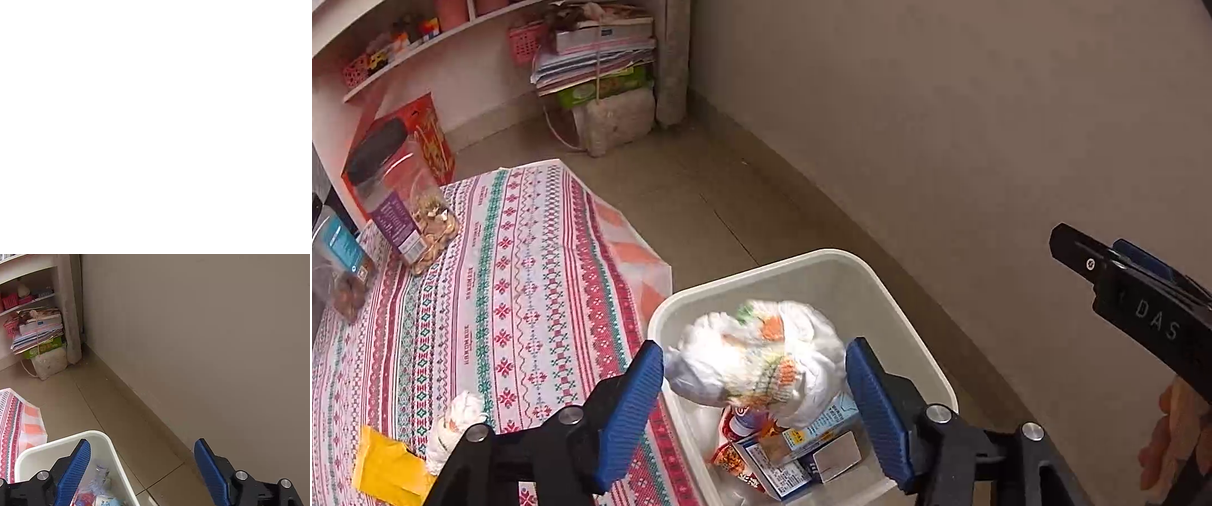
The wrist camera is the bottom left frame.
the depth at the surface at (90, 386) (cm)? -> Maybe 81.8 centimeters.
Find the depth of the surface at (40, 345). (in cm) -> The surface at (40, 345) sits about 75.0 centimeters away.
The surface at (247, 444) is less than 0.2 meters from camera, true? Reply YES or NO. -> NO
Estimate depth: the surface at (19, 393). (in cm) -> About 73.6 centimeters.
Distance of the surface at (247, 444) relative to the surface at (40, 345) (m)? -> About 0.995 meters apart.
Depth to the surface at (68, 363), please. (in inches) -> I'd estimate 36.6 inches.
